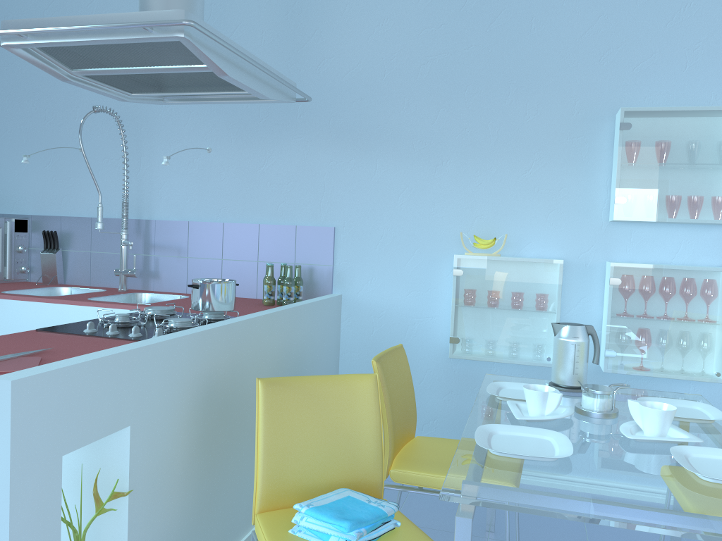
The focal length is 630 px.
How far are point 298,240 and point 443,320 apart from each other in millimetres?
798

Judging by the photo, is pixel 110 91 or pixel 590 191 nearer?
pixel 110 91

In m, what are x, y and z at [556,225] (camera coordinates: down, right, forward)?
(-0.20, 0.85, 2.73)

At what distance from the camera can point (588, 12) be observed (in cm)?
266

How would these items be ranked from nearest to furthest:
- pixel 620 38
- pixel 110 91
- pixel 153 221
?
pixel 110 91
pixel 620 38
pixel 153 221

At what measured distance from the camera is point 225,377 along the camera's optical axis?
6.22 ft

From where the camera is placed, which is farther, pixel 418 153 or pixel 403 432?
pixel 418 153

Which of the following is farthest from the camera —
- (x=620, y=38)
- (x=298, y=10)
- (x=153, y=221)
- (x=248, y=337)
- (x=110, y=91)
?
(x=153, y=221)

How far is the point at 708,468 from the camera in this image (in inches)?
55.1

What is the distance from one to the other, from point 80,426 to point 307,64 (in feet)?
7.17

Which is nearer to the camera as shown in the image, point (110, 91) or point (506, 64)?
point (110, 91)

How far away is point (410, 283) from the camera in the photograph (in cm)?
291

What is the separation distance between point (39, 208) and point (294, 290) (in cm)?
164

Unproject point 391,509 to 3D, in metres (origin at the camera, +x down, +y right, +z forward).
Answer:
(0.57, 0.07, 1.49)

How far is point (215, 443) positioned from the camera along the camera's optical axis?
1.85 meters

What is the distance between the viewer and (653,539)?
233cm

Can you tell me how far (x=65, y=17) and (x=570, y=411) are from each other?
1782 mm

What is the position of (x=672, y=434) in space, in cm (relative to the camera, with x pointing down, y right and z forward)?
(43, 82, 164)

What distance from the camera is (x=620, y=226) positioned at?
2659mm

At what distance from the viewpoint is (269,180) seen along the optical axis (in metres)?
3.08

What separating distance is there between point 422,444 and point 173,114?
2112mm

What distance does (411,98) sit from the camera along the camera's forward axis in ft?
9.43

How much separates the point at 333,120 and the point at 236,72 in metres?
1.12
